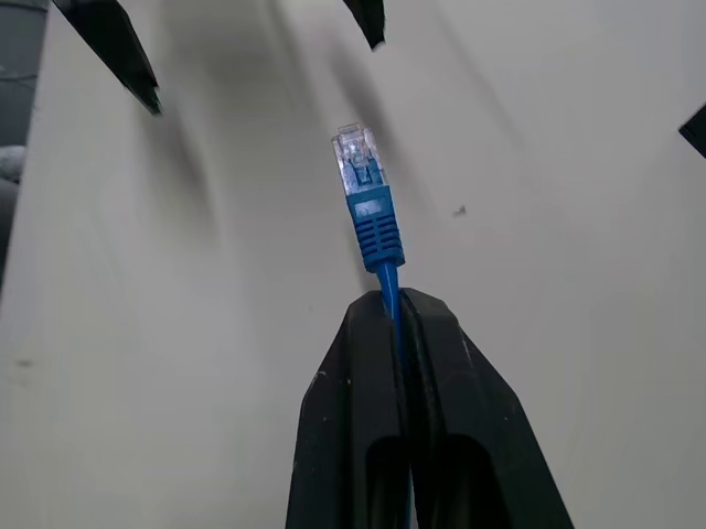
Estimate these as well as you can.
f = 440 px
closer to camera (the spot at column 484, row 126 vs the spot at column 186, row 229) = The spot at column 186, row 229
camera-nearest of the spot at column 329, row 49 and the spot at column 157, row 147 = The spot at column 157, row 147
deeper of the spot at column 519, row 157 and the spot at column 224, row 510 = The spot at column 519, row 157
